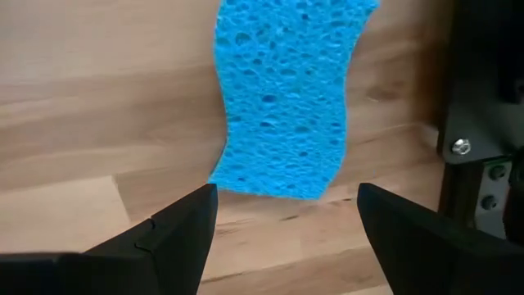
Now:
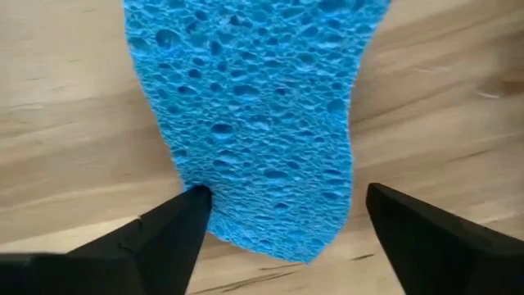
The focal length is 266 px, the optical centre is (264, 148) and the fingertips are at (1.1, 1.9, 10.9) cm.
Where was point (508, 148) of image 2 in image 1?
[386, 138]
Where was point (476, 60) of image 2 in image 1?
[366, 74]
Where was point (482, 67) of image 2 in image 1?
[369, 80]
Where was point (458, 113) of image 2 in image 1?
[355, 110]
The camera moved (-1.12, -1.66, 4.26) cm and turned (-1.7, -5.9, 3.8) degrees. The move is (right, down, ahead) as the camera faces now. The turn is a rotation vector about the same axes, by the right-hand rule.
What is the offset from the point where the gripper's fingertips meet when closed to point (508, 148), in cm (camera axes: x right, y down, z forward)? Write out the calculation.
In image 1: (386, 138)
Lens distortion: small
Without the rotation = (386, 138) rotated by (1.7, 5.9, -3.8) degrees = (420, 120)
Parallax in x = 420 − 508 = -88 px
Pixels from centre = 420 − 264 = 156 px
Depth = (focal length × move right − pixels from centre × move ahead) / parallax = (266 × (-1.12) − 156 × 4.26) / (-88) = (-297.92 − 664.56) / (-88) = -962.48 / (-88) = 10.9 cm
Right of the camera = (x − centre x) × depth / focal length = (508 − 264) × 10.9 / 266 = 10.0 cm
Down from the camera = (y − centre y) × depth / focal length = (148 − 148) × 10.9 / 266 = 0.0 cm
From the fingertips = (right, down, depth) − fingertips = (10.0, 0.0, 10.9) − (1.1, 1.9, 10.9) = (8.9, -1.9, 0.0) cm
Would closing now pinch that exact spot? no
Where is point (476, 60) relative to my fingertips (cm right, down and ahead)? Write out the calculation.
In image 1: (366, 74)
Lens distortion: small
Without the rotation = (366, 74) rotated by (1.7, 5.9, -3.8) degrees = (394, 54)
Parallax in x = 394 − 476 = -82 px
Pixels from centre = 394 − 264 = 130 px
Depth = (focal length × move right − pixels from centre × move ahead) / parallax = (266 × (-1.12) − 130 × 4.26) / (-82) = (-297.92 − 553.8) / (-82) = -851.72 / (-82) = 10.4 cm
Right of the camera = (x − centre x) × depth / focal length = (476 − 264) × 10.4 / 266 = 8.3 cm
Down from the camera = (y − centre y) × depth / focal length = (60 − 148) × 10.4 / 266 = -3.4 cm
From the fingertips = (right, down, depth) − fingertips = (8.3, -3.4, 10.4) − (1.1, 1.9, 10.9) = (7.2, -5.3, -0.5) cm
Would closing now pinch that exact spot? no
